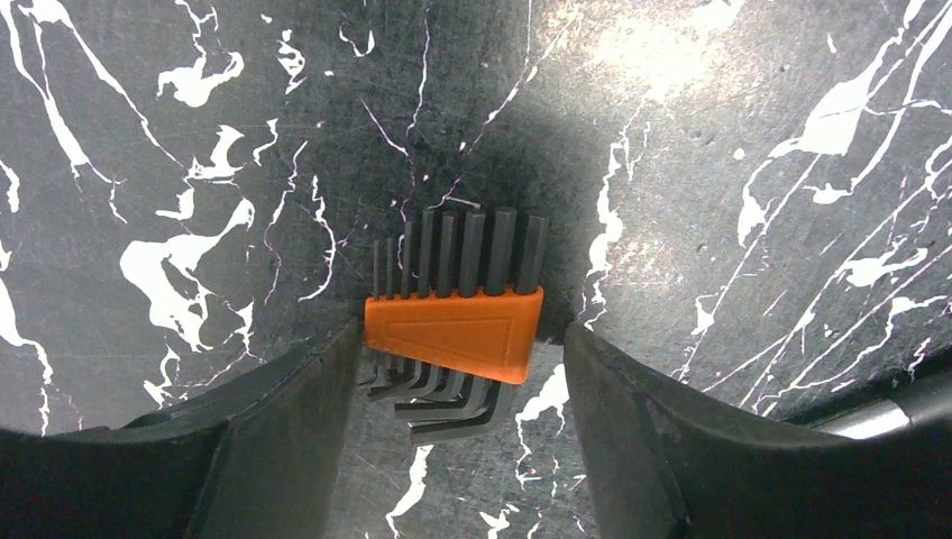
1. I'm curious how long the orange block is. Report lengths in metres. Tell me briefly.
Looks like 0.049 m.
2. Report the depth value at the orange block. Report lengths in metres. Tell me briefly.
About 0.138 m.
